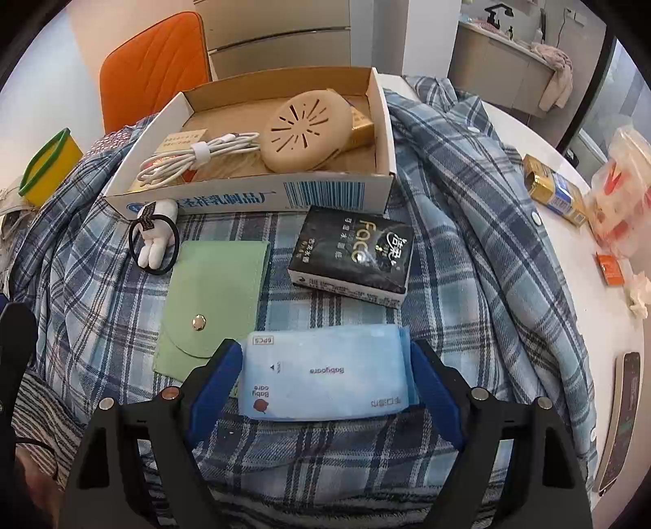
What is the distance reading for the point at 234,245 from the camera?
0.153m

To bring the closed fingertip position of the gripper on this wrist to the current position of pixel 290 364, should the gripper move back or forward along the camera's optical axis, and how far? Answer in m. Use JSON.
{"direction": "back", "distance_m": 0.022}

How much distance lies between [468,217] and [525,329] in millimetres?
81

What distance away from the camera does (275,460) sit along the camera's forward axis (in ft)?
0.314

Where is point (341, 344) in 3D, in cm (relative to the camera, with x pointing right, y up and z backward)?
(0.7, -3.1, -11.0)

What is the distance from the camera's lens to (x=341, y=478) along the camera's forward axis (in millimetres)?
97

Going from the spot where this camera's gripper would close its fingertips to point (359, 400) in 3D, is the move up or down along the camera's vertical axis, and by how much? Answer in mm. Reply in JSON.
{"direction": "down", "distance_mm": 19}

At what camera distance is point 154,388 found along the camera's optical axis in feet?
0.402

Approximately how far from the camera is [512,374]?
4.23 inches

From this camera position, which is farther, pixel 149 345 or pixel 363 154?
pixel 363 154

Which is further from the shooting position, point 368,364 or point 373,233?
point 373,233

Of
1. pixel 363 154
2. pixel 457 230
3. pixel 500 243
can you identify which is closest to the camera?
pixel 500 243

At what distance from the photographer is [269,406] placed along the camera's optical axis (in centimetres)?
10.0

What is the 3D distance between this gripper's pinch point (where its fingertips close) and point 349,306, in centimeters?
2.6

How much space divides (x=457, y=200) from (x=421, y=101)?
20.2 cm

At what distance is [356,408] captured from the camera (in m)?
0.098

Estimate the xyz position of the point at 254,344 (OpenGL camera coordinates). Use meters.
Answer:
(-0.034, -0.034, -0.114)

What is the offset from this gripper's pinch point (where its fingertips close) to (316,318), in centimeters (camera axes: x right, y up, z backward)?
(-0.6, 1.2, -1.1)

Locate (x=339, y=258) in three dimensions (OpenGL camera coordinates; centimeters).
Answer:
(0.7, 0.8, -13.0)

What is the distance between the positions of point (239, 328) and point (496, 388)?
154 mm

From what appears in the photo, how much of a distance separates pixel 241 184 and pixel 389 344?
0.124 m

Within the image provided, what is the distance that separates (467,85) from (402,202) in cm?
129.1

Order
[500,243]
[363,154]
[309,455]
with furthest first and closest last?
[363,154], [500,243], [309,455]

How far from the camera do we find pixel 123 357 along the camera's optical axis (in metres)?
0.130

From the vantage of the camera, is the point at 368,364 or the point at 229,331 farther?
the point at 229,331

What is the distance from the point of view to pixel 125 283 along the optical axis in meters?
0.155

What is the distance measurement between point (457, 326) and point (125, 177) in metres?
0.298
